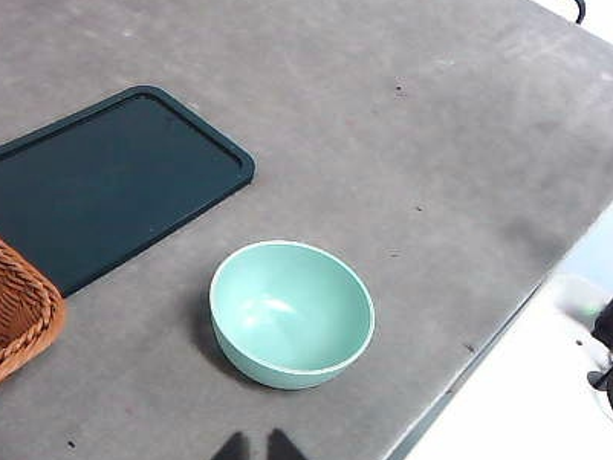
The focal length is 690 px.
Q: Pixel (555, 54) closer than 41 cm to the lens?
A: No
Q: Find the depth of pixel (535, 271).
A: 65.3 cm
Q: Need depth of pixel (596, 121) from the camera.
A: 86.2 cm
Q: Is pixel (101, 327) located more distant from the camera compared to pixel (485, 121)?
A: No
